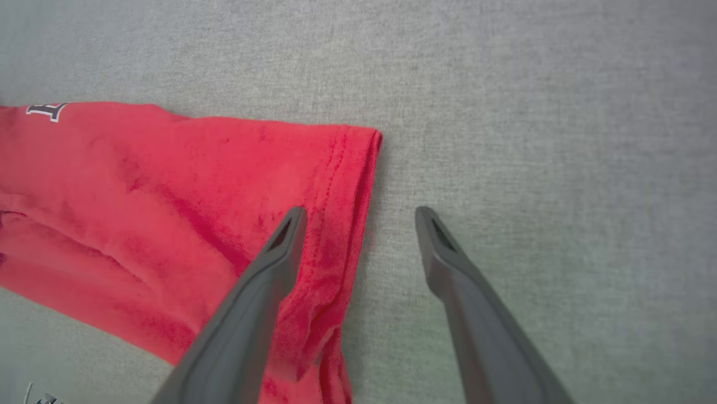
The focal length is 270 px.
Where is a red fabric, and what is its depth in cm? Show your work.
Location: (150, 194)
Endpoints: (165, 360), (191, 118)
Size in the image = sqrt((191 - 165)^2 + (360 - 118)^2) = 243 px
Physical size ≈ 13.0 cm
Distance = focal length * physical size / size in the image = 270 * 13.0 / 243 = 14.4 cm
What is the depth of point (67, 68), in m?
0.225
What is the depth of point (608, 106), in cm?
10.7
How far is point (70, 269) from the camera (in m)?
0.165
